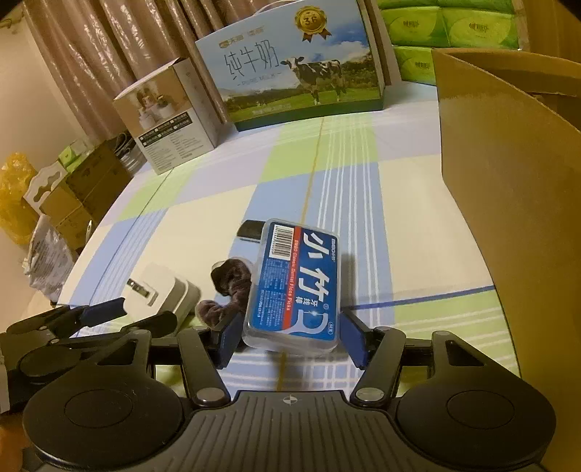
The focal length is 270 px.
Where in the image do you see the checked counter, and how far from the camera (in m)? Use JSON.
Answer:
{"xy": [367, 218], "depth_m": 0.230}

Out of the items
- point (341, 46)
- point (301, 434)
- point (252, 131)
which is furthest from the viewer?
point (252, 131)

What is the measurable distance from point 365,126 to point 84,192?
42.36 inches

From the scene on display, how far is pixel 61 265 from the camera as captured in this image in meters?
0.800

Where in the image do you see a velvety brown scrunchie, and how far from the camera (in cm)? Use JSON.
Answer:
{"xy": [232, 280], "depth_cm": 19.1}

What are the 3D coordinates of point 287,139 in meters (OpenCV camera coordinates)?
(-0.004, -0.167, 0.382)

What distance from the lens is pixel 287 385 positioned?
0.527 ft

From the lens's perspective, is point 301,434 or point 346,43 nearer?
point 301,434

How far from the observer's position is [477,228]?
16.5cm

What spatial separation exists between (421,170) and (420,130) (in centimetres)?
9.2

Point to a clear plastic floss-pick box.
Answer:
(296, 287)

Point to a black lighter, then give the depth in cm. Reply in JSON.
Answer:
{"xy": [251, 230], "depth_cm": 25.9}

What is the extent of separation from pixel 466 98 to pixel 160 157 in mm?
487

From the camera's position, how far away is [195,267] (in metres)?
0.262

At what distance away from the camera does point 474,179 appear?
15.1 cm

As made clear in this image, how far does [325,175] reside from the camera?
29.2cm

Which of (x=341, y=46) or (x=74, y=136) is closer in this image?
(x=341, y=46)

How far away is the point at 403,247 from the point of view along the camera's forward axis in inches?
7.81

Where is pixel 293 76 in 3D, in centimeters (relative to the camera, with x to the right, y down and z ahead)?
(0.5, -27.2, 35.8)

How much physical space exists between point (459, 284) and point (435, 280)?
1.8cm

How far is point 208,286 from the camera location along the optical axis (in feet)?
0.787
